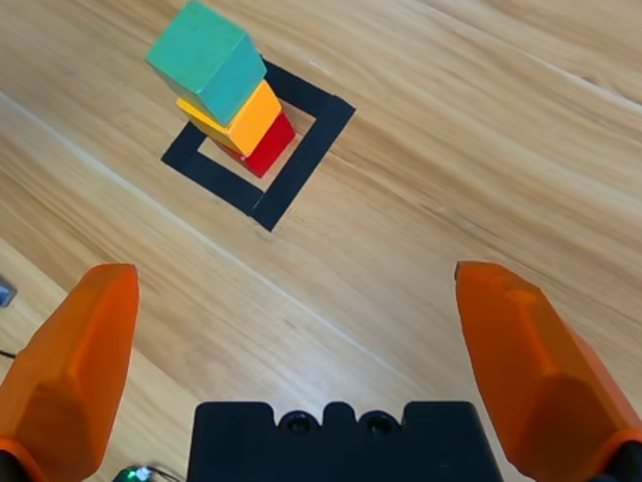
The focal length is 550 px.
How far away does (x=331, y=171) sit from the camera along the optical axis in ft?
1.230

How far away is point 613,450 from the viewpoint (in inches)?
3.81

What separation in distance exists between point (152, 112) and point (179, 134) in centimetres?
3.0

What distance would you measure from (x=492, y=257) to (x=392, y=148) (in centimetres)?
9.5

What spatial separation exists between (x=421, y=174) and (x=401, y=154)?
1.9 centimetres

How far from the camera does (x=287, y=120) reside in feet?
1.180

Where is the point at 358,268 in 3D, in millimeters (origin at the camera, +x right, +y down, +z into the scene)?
(23, 18, 359)

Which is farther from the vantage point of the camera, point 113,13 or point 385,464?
point 113,13

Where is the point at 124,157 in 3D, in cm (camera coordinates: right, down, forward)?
(-14.7, -6.2, 40.2)

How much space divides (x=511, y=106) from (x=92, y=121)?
0.990 feet

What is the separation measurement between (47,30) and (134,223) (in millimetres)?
191

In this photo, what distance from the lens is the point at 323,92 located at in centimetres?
38.7

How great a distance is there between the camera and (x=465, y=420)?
0.086 m

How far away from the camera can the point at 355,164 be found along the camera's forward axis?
0.373m

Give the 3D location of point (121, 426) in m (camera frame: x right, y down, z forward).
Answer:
(-0.135, 0.125, 0.360)

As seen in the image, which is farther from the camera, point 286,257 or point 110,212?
point 110,212

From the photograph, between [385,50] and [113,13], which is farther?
[113,13]

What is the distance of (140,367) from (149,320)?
3.2 centimetres

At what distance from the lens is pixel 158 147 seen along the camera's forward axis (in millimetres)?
399

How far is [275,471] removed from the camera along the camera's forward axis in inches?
3.05

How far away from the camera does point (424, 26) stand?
1.267ft

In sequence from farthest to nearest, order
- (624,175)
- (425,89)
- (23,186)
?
(23,186)
(425,89)
(624,175)

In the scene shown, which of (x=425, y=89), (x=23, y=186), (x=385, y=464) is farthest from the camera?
(x=23, y=186)
